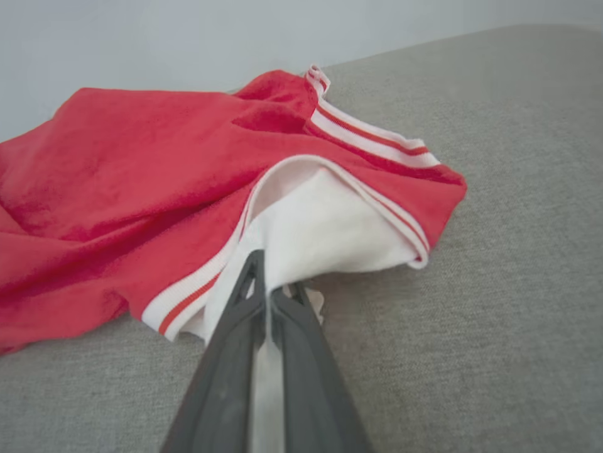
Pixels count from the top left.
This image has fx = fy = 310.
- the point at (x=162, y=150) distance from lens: 20.6 cm
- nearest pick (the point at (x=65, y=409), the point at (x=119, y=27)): The point at (x=65, y=409)
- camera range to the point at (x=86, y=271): 16.1 cm
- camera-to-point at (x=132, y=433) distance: 11.5 cm
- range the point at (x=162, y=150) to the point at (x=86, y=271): 9.2 cm
